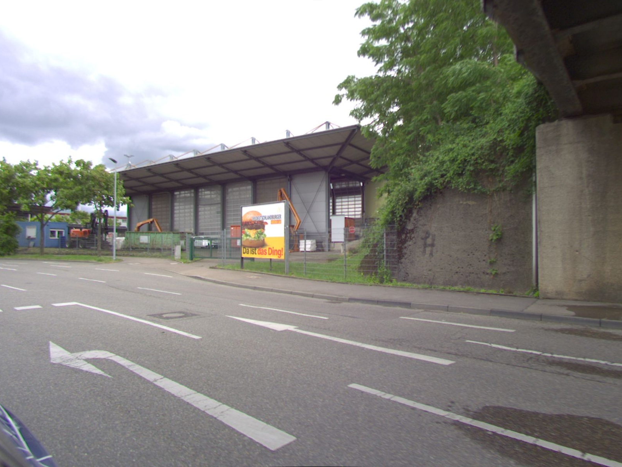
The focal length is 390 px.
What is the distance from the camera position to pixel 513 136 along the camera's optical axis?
417 inches

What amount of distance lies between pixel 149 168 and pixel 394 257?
126ft

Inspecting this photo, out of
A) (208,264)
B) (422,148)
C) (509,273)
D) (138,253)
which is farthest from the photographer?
(138,253)

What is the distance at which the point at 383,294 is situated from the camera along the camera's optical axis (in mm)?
10912

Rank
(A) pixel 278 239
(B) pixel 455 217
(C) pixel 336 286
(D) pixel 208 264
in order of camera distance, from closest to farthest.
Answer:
(B) pixel 455 217
(C) pixel 336 286
(A) pixel 278 239
(D) pixel 208 264

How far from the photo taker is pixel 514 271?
34.9 feet

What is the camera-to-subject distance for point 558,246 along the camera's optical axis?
955 cm

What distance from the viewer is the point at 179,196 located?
52.2 metres

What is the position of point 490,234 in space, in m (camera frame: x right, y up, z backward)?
(5.22, -0.04, -11.19)

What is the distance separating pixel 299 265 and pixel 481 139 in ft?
37.0

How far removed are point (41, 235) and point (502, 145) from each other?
166 feet

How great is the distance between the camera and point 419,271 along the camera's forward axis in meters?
12.7

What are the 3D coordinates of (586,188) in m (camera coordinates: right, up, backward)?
(6.60, 1.06, -9.16)

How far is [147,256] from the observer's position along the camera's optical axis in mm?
34112

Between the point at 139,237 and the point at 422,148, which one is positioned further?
the point at 139,237

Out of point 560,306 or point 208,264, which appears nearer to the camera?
point 560,306

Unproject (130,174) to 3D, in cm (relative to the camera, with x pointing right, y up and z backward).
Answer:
(-2213, 707, -4798)

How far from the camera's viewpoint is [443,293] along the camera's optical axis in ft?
34.6

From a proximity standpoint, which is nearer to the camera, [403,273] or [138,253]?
[403,273]

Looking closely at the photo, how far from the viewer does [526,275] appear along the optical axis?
1045 centimetres

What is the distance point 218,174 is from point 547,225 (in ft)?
127

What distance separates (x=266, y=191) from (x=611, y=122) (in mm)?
36590

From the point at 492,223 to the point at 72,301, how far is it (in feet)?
37.1
